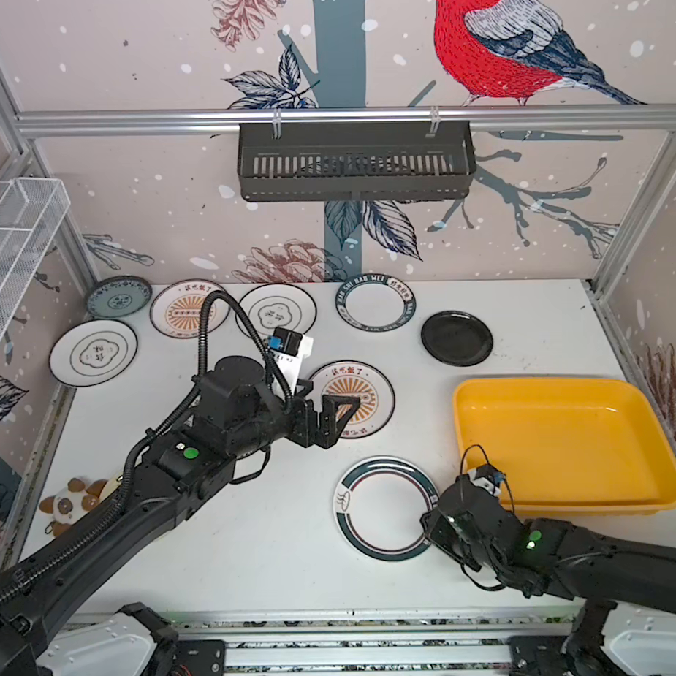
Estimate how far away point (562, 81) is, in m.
0.92
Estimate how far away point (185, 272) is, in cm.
124.6
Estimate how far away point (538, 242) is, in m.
1.19
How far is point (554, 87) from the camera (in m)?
0.93
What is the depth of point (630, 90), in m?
0.92
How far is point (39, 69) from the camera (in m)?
0.90
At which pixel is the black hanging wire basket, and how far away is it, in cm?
(311, 161), 107.6 cm
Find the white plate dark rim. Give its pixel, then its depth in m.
(93, 351), 1.112 m
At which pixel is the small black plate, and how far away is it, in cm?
(457, 338), 112.4 cm
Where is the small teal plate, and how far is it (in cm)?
(116, 296), 121.4 cm
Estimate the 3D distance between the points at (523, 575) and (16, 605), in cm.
51.6
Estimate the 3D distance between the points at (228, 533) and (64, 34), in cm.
85.1
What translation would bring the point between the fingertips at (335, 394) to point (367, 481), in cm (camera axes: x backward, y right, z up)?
-15.8, 6.0, -16.9
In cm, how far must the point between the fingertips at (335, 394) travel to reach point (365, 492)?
24.0
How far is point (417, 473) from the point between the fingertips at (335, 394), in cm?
25.9
